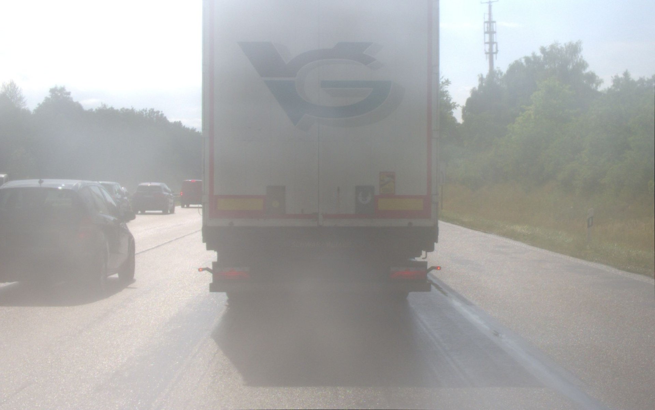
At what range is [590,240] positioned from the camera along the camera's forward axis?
27778mm

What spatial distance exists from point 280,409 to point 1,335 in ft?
16.3

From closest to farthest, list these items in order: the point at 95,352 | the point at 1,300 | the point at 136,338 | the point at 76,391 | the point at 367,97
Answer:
the point at 76,391, the point at 95,352, the point at 136,338, the point at 367,97, the point at 1,300

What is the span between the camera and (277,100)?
12.4 m

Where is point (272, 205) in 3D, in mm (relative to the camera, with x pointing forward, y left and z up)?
(12286, 557, -48)

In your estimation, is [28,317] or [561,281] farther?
[561,281]

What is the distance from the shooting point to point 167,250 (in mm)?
12133

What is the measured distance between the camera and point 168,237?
40.0 feet

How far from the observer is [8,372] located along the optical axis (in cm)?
929

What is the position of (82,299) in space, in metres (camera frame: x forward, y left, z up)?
(15.05, 3.13, -1.26)

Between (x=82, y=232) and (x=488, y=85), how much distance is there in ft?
19.3

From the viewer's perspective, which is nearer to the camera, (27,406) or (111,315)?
(27,406)

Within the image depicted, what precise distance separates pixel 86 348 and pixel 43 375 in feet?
4.62

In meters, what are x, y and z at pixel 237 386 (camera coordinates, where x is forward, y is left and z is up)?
(8.65, 0.65, -1.37)

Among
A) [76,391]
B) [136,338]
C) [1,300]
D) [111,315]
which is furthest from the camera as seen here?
[1,300]

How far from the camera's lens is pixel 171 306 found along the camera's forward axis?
12.2 metres

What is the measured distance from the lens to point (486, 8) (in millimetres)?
12187

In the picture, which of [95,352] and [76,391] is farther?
[95,352]

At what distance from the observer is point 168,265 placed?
12133mm

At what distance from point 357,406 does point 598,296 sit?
8766mm

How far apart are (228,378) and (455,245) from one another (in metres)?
3.97

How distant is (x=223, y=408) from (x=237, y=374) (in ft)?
4.63

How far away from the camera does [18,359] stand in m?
10.1
